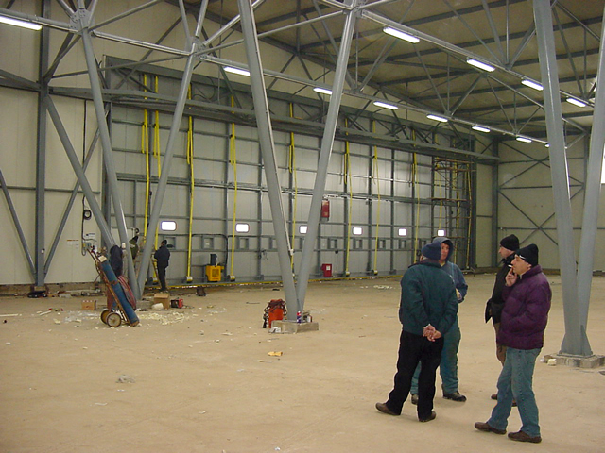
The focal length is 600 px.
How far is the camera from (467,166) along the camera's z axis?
35.3m

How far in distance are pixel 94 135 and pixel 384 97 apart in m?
14.5

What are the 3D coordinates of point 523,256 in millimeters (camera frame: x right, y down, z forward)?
(2091, 282, 5711)

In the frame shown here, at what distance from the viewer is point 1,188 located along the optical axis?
61.0 feet

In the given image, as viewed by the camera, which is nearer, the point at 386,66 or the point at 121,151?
the point at 121,151

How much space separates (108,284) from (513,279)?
8.95 meters

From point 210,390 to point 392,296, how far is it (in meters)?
13.6

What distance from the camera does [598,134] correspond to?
9.21 meters

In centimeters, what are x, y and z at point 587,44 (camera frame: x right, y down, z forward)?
(1031, -659, 2181)

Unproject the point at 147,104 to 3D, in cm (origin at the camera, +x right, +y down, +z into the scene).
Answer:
(-547, -433, 2133)

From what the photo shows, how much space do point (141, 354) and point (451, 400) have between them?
504cm

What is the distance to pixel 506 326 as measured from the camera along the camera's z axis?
5.65m

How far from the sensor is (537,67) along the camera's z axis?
24469 millimetres

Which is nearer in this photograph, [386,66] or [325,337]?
[325,337]

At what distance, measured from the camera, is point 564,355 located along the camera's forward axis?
9.16m

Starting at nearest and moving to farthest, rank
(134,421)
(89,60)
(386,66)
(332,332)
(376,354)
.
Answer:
(134,421)
(376,354)
(332,332)
(89,60)
(386,66)

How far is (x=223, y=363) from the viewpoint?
29.3ft

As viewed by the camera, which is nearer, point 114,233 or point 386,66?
point 114,233

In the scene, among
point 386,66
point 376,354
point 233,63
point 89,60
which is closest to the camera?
point 376,354

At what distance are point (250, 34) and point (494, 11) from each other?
1174 centimetres

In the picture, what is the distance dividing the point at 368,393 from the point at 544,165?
32.0 m

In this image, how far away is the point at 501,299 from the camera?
663 cm

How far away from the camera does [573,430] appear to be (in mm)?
5906
